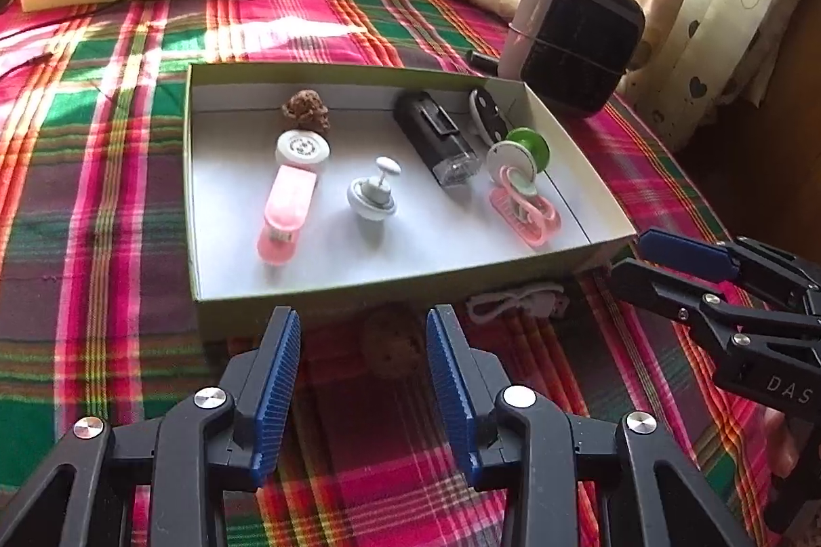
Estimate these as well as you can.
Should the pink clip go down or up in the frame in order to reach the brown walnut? Up.
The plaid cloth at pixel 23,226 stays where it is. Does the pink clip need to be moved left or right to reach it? Left.
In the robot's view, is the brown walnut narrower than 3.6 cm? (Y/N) Y.
